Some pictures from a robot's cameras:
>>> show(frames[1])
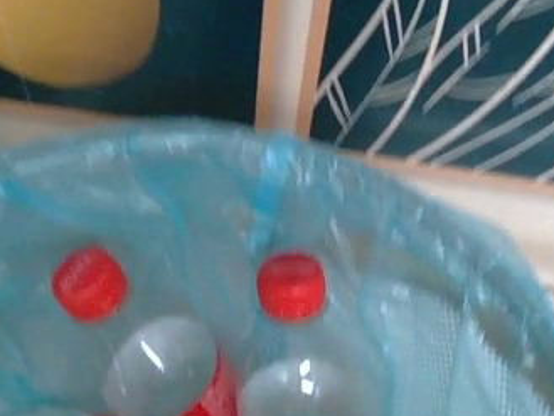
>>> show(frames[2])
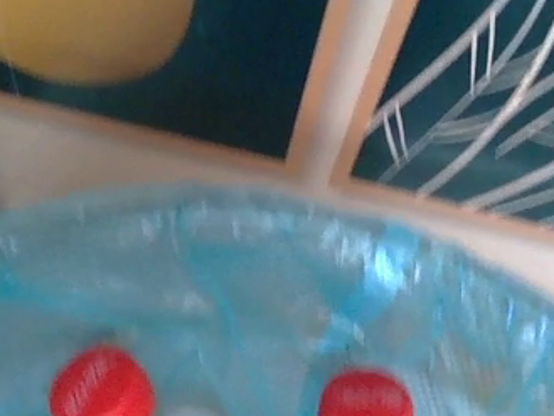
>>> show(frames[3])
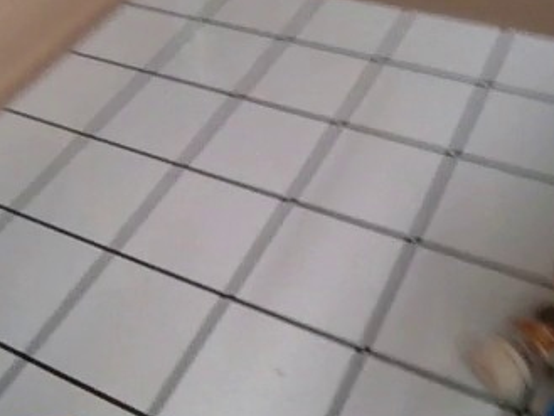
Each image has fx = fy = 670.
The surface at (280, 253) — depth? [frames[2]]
Roughly 19.3 cm.
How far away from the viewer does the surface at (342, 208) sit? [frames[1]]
Its depth is about 27.2 cm.
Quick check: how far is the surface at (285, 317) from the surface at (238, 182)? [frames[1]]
About 6.2 cm.
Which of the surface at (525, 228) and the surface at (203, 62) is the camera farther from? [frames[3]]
Looks like the surface at (203, 62).
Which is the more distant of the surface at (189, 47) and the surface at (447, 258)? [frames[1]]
Probably the surface at (189, 47).
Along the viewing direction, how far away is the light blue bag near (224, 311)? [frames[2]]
That's 20.9 cm.
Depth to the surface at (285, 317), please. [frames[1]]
I'd say 29.0 cm.
